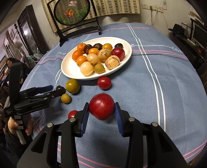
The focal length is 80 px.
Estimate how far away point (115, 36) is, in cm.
37.5
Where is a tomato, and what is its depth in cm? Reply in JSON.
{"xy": [104, 82], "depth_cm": 17.7}
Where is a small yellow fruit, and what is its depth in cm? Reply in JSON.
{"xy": [66, 98], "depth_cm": 17.9}
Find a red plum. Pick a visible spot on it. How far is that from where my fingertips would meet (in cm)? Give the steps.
Where the fingertips would meet: at (103, 106), depth ≈ 12.9 cm
Red plum: at (101, 106), depth ≈ 10.3 cm
Ahead = object depth - fingertip depth = 10.3 - 12.9 = -2.6 cm
Right of the fingertips ≈ -0.2 cm
Down from the fingertips ≈ -0.7 cm
Distance = √(ahead² + right² + down²) = √((-2.6)² + (-0.2)² + (-0.7)²) = 2.7 cm
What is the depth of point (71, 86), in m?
0.183
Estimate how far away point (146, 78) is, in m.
0.176
